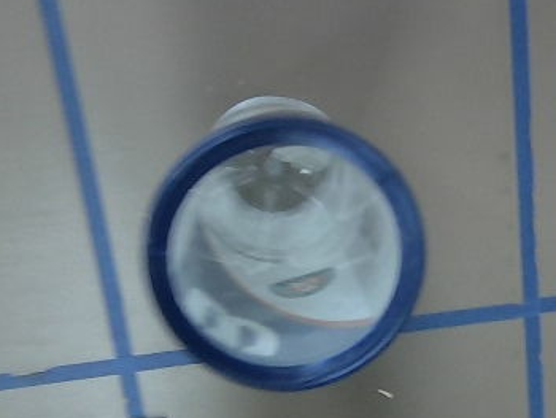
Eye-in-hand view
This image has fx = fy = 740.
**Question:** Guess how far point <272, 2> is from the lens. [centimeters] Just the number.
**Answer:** 39.3

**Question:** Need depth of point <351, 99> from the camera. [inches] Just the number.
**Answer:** 15.9

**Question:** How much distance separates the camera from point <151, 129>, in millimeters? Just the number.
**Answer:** 405

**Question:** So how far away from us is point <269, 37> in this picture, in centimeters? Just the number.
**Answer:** 39.6

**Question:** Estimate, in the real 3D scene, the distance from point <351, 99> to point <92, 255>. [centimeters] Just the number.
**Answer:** 16.6

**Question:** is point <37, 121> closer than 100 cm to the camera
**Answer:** Yep.

